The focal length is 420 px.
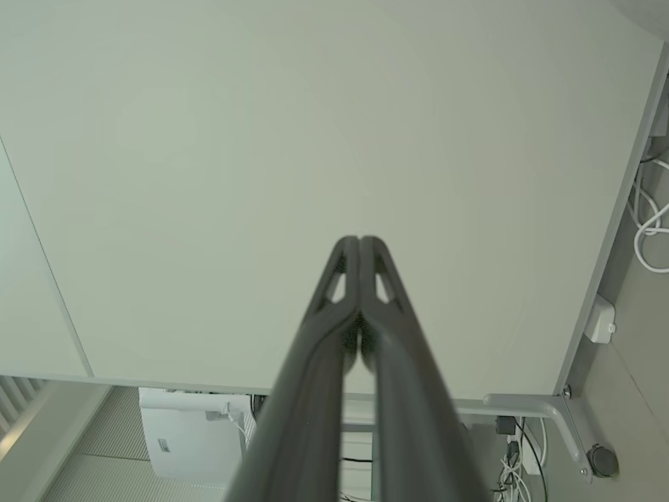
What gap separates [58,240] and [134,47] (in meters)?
0.464

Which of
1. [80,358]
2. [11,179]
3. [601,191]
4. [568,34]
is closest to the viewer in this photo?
[568,34]

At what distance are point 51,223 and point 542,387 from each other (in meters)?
1.171

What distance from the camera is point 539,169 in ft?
2.339

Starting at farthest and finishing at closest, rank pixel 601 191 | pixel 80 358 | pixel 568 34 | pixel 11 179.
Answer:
pixel 80 358, pixel 11 179, pixel 601 191, pixel 568 34

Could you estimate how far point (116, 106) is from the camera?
2.400 feet

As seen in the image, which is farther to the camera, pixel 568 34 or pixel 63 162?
pixel 63 162

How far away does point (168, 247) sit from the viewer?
0.886 meters

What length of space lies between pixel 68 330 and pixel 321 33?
92.3 cm

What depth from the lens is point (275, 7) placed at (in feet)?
2.045

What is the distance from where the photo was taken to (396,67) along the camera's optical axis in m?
0.651

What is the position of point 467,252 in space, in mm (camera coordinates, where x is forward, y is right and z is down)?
(820, 264, 4)

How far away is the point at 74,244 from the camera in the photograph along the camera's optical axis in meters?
0.904

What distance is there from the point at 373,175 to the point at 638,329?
0.610m

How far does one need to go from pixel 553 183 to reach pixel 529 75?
0.671 ft

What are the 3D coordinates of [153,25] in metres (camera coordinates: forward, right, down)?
(0.655, -0.291, -0.360)

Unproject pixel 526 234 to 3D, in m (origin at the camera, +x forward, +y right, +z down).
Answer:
(0.786, 0.373, -0.031)

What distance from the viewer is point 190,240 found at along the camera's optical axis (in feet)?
2.856

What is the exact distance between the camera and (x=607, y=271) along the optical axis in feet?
2.941

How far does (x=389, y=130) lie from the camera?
0.707 meters

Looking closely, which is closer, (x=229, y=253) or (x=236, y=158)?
(x=236, y=158)

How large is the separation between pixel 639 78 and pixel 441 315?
577 mm

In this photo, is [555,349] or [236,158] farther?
[555,349]
